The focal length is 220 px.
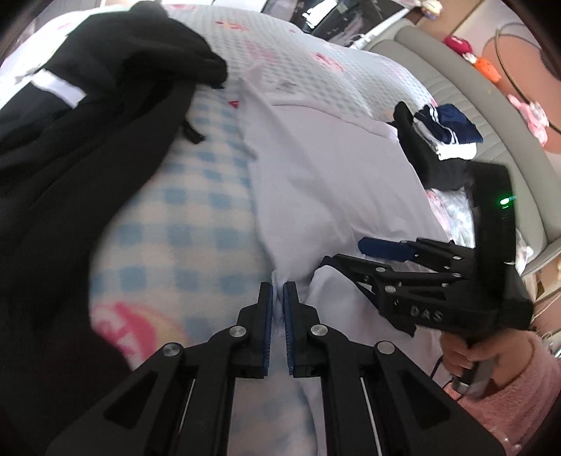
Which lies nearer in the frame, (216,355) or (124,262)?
(216,355)

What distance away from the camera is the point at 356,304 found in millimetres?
132

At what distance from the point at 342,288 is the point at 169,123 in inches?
7.03

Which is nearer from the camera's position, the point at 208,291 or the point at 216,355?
the point at 216,355

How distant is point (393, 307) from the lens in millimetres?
106

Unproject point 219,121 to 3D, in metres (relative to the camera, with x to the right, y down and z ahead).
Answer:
(-0.058, -0.116, 0.199)

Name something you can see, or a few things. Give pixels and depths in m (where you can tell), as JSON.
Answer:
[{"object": "black jacket", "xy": [88, 140]}, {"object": "checked blanket", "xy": [196, 224], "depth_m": 0.125}]

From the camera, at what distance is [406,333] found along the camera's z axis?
146 mm

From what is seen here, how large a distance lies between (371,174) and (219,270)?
0.228 meters

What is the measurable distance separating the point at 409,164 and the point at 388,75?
2.203 ft

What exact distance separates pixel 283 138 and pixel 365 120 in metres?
0.264

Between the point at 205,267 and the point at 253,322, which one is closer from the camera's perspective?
the point at 253,322

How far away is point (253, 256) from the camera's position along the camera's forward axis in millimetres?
135

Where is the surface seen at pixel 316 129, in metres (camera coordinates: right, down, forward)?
(0.054, -0.135, 0.255)

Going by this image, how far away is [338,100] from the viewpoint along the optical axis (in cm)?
37.4

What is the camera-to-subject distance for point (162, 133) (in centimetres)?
13.6

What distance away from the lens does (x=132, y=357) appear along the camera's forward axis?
7.2 centimetres

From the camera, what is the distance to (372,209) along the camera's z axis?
0.717ft
